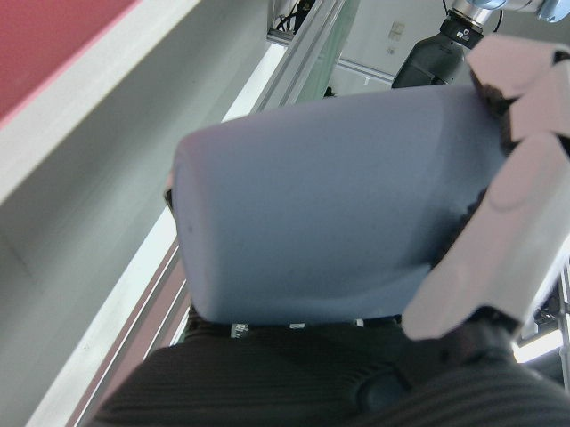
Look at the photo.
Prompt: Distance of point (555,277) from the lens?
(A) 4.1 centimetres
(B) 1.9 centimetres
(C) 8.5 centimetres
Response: (C)

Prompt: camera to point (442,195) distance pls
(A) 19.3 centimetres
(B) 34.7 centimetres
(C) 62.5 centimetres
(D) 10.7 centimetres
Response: (D)

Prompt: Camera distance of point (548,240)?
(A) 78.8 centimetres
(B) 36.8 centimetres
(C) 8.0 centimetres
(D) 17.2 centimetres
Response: (C)

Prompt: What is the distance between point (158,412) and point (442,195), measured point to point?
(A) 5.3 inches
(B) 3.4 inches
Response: (B)

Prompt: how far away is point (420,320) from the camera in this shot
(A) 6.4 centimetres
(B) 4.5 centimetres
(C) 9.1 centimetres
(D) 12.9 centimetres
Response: (C)

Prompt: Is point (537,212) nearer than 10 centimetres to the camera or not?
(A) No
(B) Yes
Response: (B)

